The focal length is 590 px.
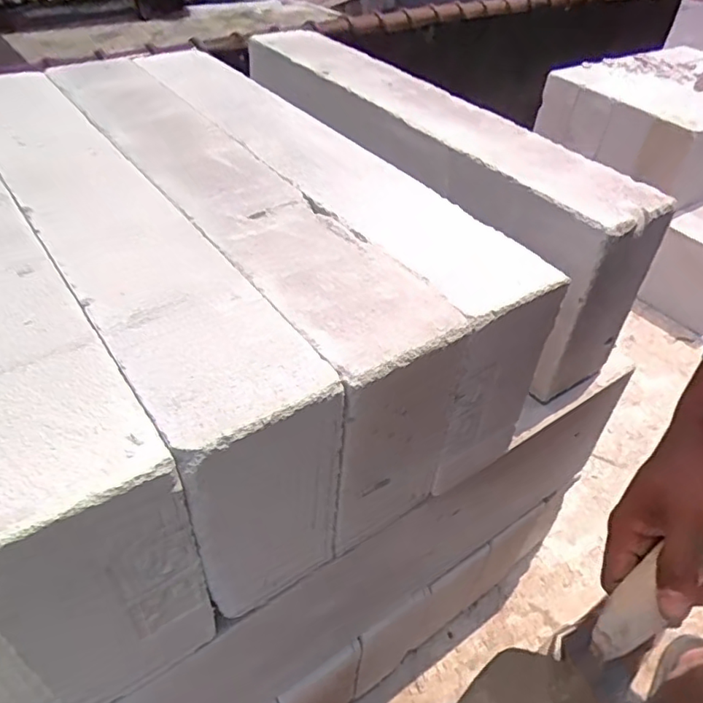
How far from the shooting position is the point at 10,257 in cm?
39.1

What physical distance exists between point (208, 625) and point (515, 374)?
0.946 feet

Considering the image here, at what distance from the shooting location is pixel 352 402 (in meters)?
0.337

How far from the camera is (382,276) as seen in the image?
40.5 cm

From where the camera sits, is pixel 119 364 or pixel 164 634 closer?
pixel 119 364

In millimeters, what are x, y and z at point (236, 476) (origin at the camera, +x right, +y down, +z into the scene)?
(-61, 67, 312)

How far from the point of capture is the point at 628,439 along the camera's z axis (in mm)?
1150

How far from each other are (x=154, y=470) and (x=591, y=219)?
38.8 centimetres

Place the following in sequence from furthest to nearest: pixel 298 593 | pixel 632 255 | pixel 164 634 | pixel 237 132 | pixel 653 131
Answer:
1. pixel 653 131
2. pixel 237 132
3. pixel 632 255
4. pixel 298 593
5. pixel 164 634

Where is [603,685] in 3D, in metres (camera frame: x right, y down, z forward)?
(0.314, 0.416, 0.731)

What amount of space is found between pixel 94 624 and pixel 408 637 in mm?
577

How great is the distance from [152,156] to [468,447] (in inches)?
14.89

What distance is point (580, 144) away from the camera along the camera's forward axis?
1.419 m

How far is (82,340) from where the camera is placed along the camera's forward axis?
338 mm

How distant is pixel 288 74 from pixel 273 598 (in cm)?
62.8

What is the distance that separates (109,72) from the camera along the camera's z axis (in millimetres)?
649

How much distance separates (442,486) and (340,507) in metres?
0.123

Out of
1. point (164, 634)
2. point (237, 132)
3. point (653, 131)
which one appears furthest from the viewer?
point (653, 131)

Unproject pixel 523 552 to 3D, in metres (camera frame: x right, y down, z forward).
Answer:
(0.269, 0.315, 0.918)

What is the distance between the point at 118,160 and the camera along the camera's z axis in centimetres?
51.1

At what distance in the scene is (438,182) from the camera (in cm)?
56.3

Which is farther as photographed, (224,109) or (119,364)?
(224,109)
